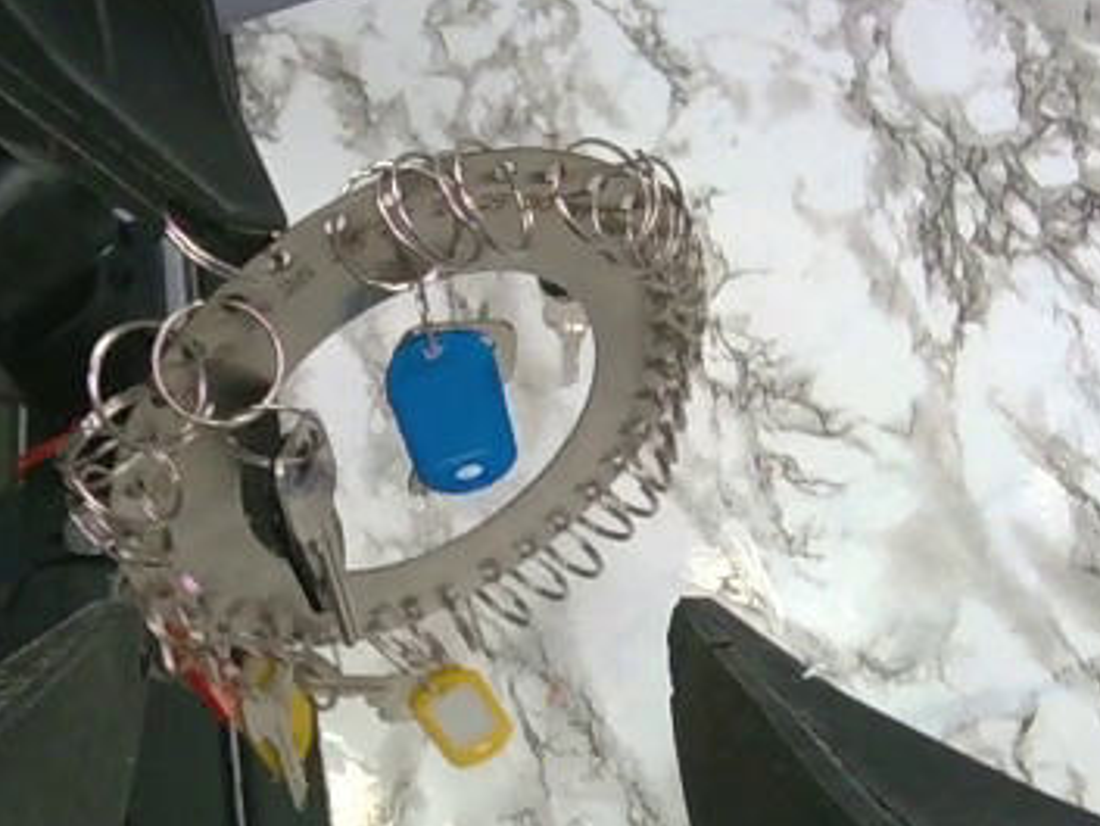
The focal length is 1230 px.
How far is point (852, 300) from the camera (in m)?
0.520
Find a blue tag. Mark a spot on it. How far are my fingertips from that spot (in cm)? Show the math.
Where the fingertips would meet: at (400, 627), depth ≈ 14.9 cm
Blue tag: at (447, 388), depth ≈ 24.3 cm
Forward = object depth - fingertip depth = 24.3 - 14.9 = 9.4 cm
Right of the fingertips ≈ 0.5 cm
Down from the fingertips ≈ -3.5 cm
Distance = sqrt(forward^2 + right^2 + down^2) = sqrt(9.4^2 + 0.5^2 + (-3.5)^2) = 10.0 cm
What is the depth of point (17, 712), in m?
0.105
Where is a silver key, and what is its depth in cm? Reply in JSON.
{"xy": [306, 472], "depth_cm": 23.3}
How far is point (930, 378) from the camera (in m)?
0.489
